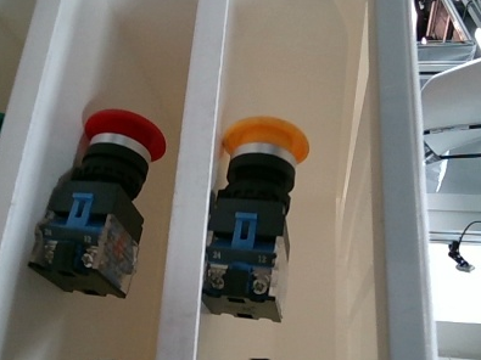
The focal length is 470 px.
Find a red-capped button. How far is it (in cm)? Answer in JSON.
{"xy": [118, 122], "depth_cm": 20.5}
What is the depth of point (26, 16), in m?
0.244
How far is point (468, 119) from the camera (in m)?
0.533
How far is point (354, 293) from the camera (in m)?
0.235
